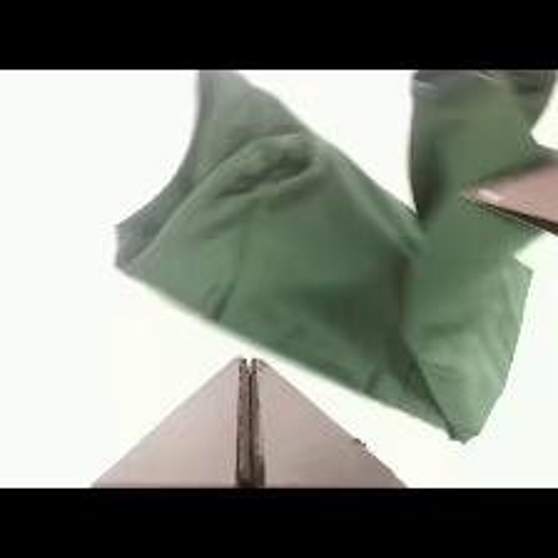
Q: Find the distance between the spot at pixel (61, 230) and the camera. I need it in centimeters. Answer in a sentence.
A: The spot at pixel (61, 230) sits 37.8 cm from the camera.
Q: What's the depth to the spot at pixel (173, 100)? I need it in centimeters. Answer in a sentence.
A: From where the picture was taken, the spot at pixel (173, 100) is about 41.3 cm away.
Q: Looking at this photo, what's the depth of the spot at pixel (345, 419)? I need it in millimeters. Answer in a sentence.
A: Looking through the camera, the spot at pixel (345, 419) is about 470 mm away.
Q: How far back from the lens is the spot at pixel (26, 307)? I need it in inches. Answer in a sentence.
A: The spot at pixel (26, 307) sits 14.5 in from the camera.
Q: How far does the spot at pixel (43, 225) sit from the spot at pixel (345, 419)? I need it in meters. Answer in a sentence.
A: The 3D distance between the spot at pixel (345, 419) and the spot at pixel (43, 225) comes to 0.265 m.
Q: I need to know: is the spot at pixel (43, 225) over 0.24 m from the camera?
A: yes
